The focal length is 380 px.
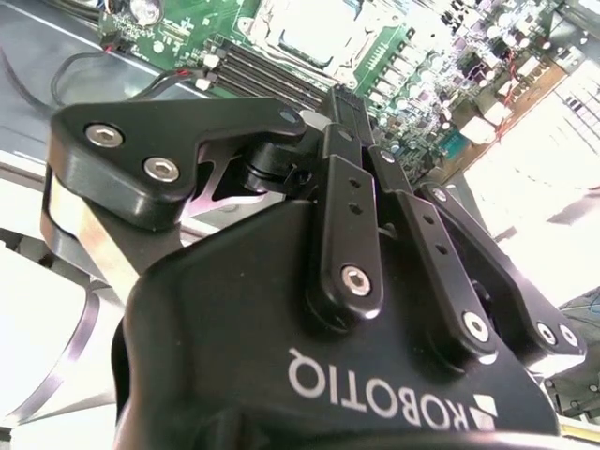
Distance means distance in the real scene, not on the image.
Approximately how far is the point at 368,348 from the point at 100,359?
0.318m

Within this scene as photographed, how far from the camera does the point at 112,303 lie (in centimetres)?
34.3

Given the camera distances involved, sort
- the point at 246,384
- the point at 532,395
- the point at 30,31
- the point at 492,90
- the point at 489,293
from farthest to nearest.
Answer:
1. the point at 492,90
2. the point at 30,31
3. the point at 489,293
4. the point at 532,395
5. the point at 246,384

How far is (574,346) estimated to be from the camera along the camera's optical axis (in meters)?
0.084

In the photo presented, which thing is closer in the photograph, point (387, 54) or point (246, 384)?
point (246, 384)

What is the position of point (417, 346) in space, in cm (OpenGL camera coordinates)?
(2.1, -2.2, -6.6)

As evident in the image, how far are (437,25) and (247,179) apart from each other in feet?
0.776

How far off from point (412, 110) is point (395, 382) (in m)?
0.297

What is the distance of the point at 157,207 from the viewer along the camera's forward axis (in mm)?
68

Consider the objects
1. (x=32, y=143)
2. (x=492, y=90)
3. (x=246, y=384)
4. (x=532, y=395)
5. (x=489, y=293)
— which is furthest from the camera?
(x=492, y=90)

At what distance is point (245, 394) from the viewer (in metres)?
0.047

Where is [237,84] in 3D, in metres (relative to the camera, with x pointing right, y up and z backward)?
(-0.050, 0.113, -0.303)

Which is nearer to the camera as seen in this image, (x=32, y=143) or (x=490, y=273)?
(x=490, y=273)

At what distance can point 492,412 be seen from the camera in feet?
0.205

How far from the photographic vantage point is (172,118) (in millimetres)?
82

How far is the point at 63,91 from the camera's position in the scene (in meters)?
0.235

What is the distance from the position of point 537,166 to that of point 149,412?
28.7 cm

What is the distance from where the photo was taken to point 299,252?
70 mm

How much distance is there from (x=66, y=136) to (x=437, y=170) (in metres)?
0.314

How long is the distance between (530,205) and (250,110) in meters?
0.228

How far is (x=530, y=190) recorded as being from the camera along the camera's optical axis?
255mm

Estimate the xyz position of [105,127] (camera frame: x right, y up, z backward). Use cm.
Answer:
(-3.7, 1.9, -7.1)

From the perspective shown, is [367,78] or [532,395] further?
[367,78]
